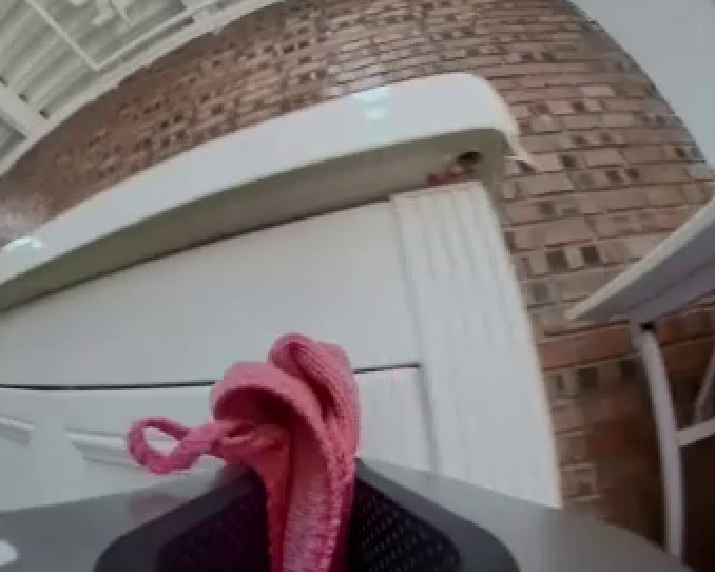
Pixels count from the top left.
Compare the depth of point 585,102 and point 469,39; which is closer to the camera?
Point 585,102, by the look of it.
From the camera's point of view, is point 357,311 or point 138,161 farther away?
point 138,161
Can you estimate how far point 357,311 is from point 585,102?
It's about 1015 mm.
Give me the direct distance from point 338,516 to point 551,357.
About 632 mm.
